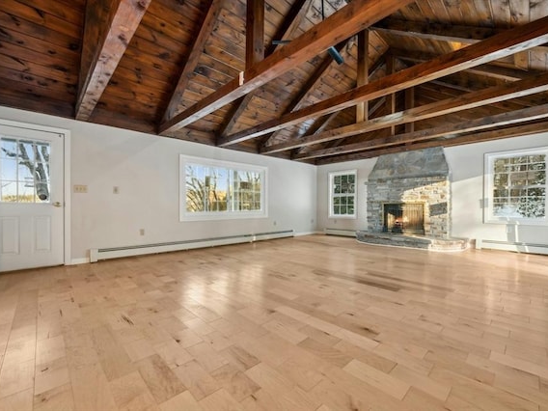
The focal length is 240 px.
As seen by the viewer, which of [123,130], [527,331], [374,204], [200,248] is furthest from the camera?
[374,204]

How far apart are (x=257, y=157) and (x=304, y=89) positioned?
2.16 metres

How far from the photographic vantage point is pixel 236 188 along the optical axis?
20.6 feet

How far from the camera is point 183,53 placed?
390 centimetres

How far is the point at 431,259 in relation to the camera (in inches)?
173

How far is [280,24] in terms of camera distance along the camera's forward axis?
154 inches

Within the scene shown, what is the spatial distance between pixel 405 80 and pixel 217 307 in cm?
324

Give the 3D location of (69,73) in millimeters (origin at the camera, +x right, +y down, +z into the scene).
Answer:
(-2987, -1934, 3712)

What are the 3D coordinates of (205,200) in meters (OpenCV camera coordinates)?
(-1.55, -0.12, 5.69)

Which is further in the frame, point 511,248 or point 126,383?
point 511,248

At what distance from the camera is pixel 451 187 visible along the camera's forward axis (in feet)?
18.5

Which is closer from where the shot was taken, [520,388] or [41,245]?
[520,388]

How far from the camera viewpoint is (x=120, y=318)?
2152mm

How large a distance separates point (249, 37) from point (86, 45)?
6.41ft

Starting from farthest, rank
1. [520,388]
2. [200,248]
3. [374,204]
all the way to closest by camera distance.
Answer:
[374,204] → [200,248] → [520,388]

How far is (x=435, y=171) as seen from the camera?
5.64 meters

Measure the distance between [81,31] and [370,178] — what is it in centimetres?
647

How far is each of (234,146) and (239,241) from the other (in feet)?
7.77

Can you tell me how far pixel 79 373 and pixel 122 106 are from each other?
14.2 feet

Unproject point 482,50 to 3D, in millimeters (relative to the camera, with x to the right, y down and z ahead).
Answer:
(2028, -1501, 2301)

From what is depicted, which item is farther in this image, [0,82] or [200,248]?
[200,248]

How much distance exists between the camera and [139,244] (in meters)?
4.69

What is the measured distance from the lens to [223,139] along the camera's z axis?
18.3 ft
